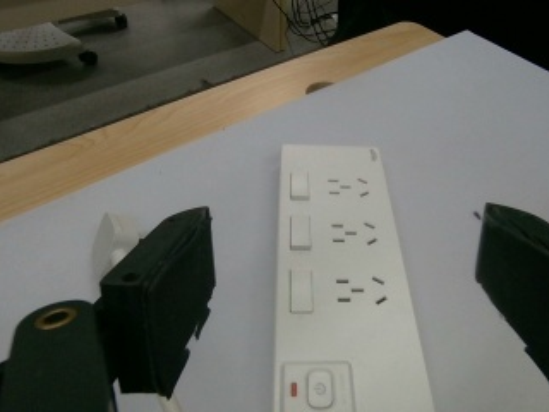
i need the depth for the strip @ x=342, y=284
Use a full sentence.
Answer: From where the picture was taken, the strip @ x=342, y=284 is about 9.2 inches away.
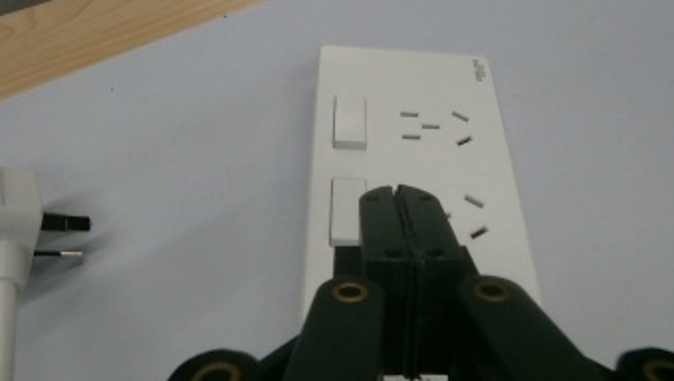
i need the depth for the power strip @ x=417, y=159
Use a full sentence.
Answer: From where the picture was taken, the power strip @ x=417, y=159 is about 7.0 inches away.
